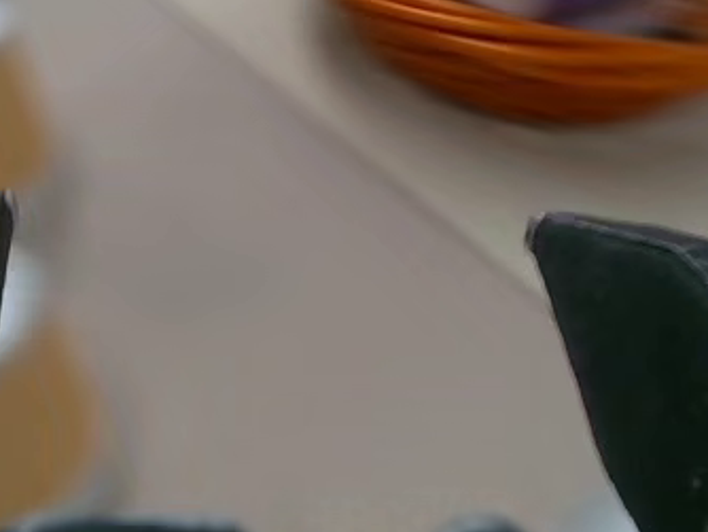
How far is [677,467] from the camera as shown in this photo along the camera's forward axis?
0.082 m

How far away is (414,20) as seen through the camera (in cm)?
34.1

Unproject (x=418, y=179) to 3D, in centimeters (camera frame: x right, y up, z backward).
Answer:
(2.8, 4.0, -38.5)

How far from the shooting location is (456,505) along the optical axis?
0.916 ft

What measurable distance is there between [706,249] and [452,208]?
29.3 centimetres

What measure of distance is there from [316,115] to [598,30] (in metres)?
0.155

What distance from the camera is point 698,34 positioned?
17.12 inches

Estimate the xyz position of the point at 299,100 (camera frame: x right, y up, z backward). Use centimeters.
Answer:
(-2.7, 8.3, -41.6)

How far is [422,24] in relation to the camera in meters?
0.340

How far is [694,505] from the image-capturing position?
0.080 m

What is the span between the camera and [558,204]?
38.1 centimetres

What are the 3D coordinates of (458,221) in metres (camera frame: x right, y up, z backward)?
(0.044, 0.020, -0.369)

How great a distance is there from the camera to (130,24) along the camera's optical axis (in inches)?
17.85

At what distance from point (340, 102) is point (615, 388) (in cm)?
34.1

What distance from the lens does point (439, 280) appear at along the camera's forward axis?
345 millimetres
